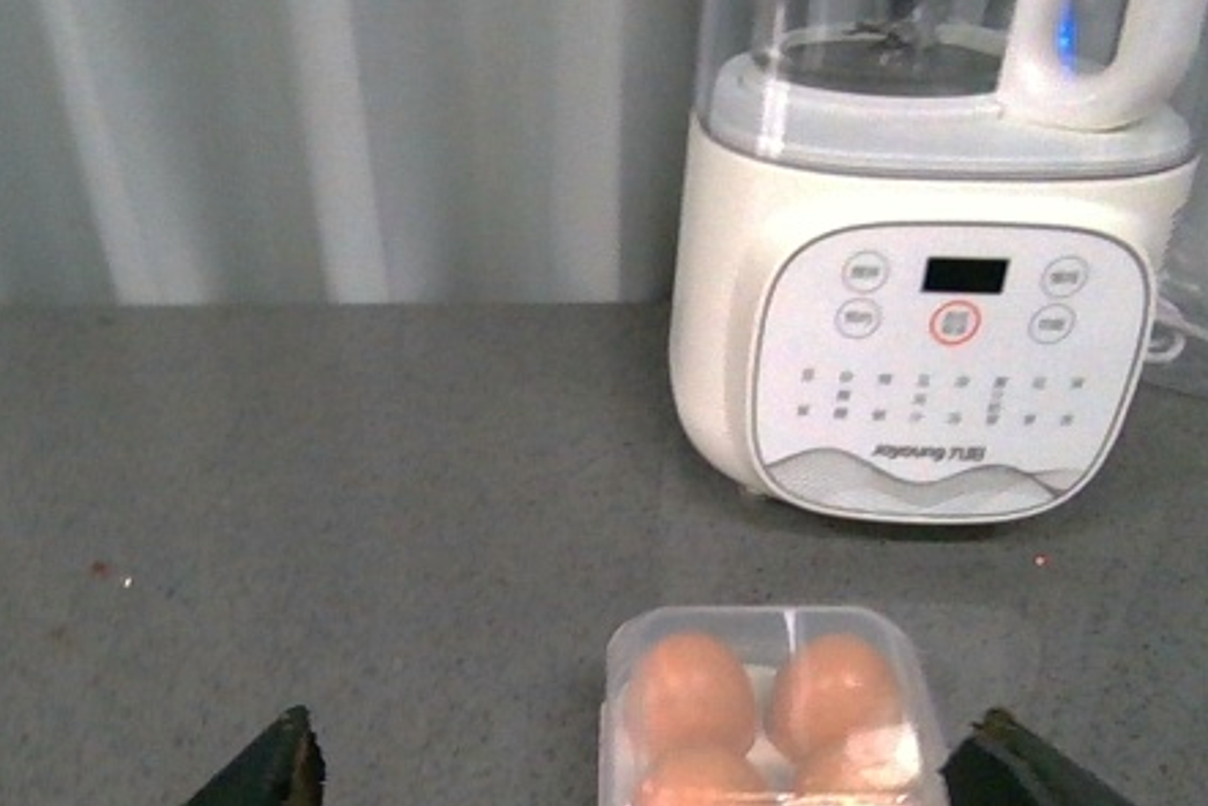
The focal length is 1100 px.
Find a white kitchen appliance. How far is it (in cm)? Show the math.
Position in the image: (952, 367)
Opposite edges: (689, 144), (1184, 197)
Size in the image = √((1184 - 689)² + (197 - 144)²) = 498 px
Real size ≈ 19.4 cm
Depth = focal length × real size / size in the image = 1100 × 19.4 / 498 = 42.9 cm
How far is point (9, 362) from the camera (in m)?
0.681
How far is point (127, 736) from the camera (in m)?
0.404
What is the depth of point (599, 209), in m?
0.693
